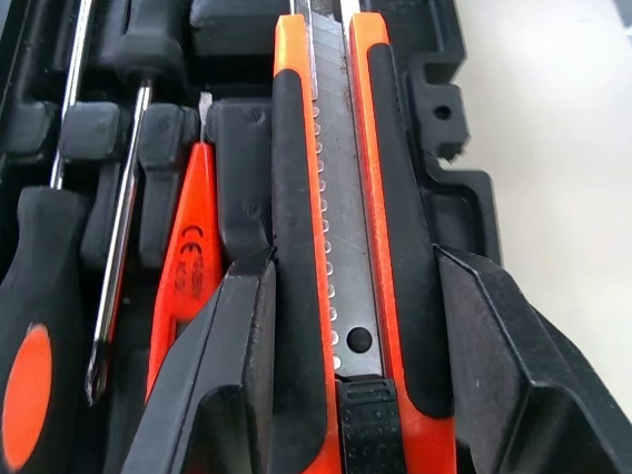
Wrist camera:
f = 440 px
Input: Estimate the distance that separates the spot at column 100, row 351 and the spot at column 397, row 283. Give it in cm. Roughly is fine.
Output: 8
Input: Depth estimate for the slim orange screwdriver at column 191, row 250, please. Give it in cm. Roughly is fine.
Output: 11
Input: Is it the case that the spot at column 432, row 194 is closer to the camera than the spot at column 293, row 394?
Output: no
